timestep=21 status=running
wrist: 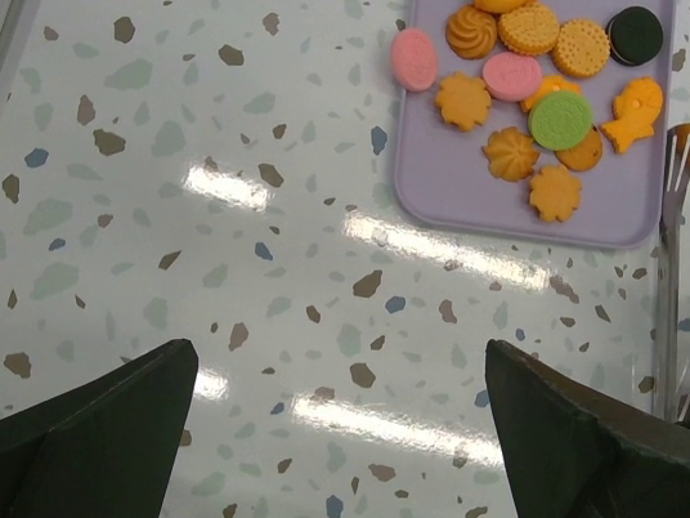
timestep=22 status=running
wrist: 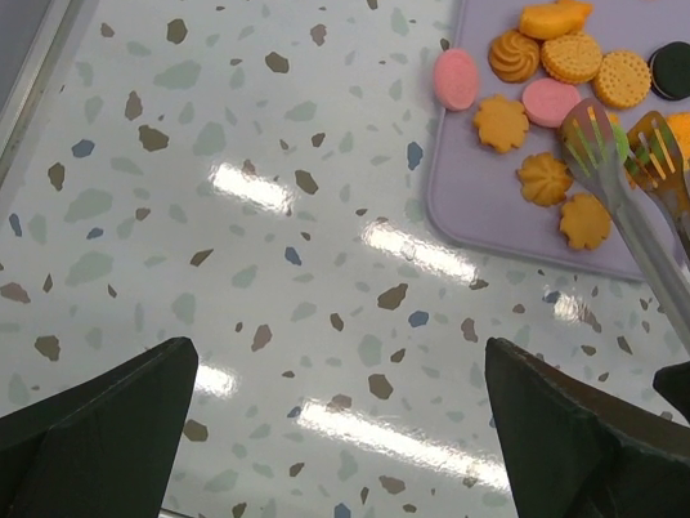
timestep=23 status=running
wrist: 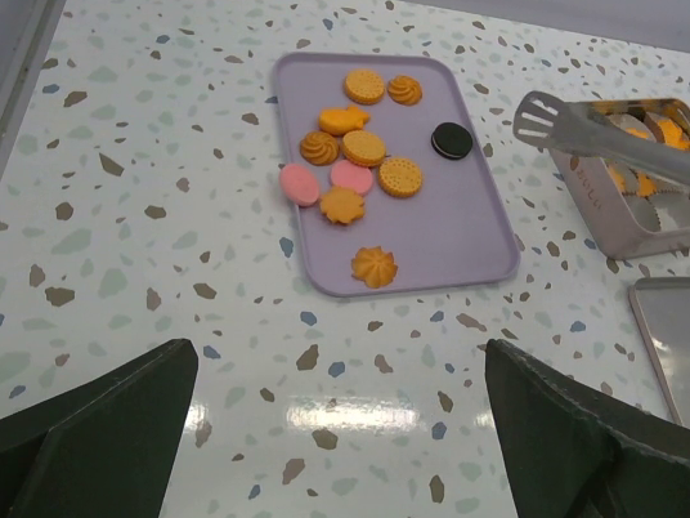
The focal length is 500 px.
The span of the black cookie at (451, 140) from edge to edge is 2 inches.
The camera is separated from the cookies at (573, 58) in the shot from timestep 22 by 15 inches.
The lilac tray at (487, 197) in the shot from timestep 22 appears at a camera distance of 15 inches.
